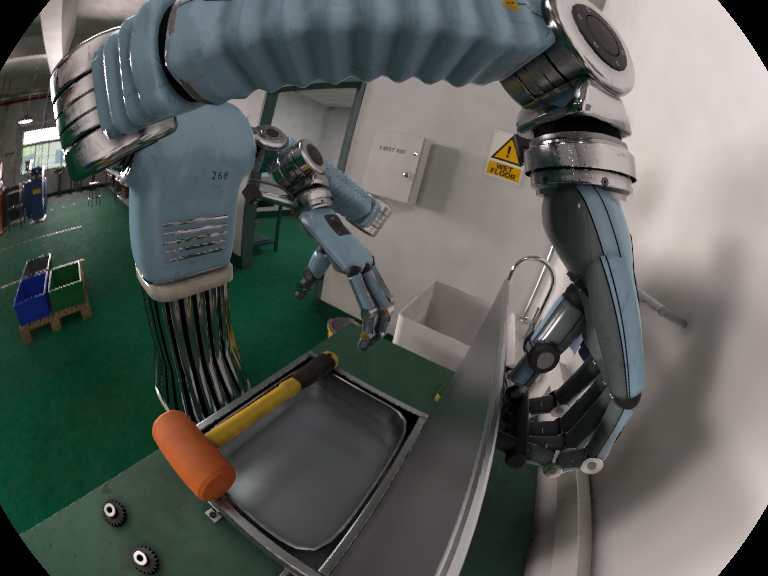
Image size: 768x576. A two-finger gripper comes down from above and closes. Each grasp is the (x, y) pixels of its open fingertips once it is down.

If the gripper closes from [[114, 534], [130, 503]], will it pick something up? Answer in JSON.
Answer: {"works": false, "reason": "slips"}

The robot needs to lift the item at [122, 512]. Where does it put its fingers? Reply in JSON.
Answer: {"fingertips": [[109, 530], [123, 498]]}

